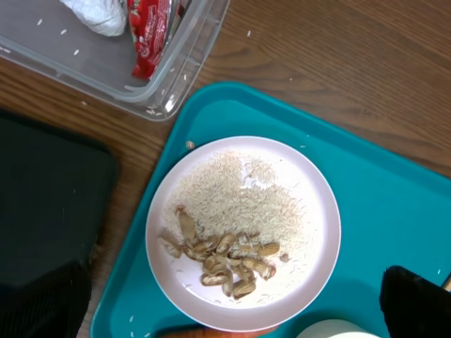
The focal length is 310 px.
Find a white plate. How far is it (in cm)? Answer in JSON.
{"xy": [226, 315], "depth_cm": 29.5}
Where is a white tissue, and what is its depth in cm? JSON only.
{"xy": [101, 14], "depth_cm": 25.1}
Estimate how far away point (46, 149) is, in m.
0.284
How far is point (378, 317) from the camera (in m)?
0.325
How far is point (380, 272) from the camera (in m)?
0.325
